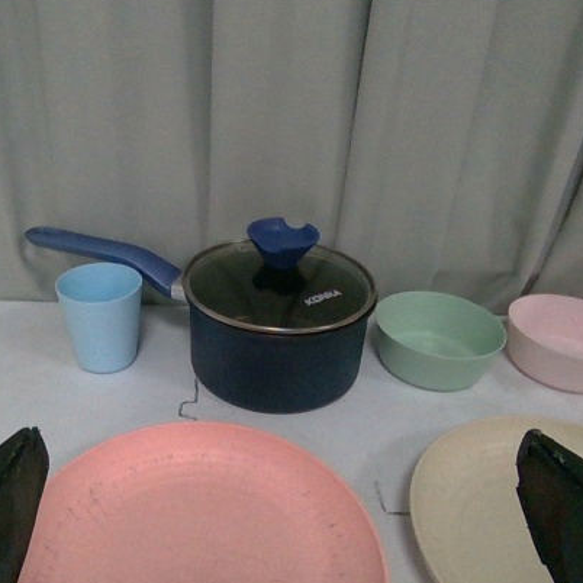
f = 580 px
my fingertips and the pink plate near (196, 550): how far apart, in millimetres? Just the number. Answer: 311
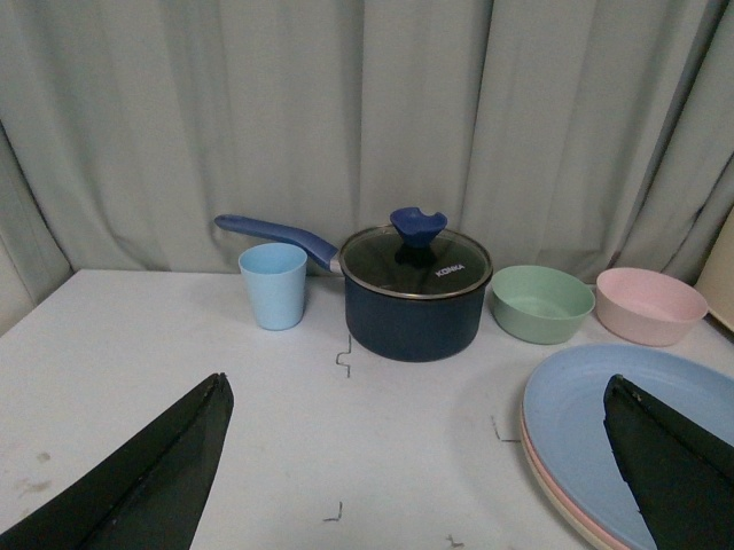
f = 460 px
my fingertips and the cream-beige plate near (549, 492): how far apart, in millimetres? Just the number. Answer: 305
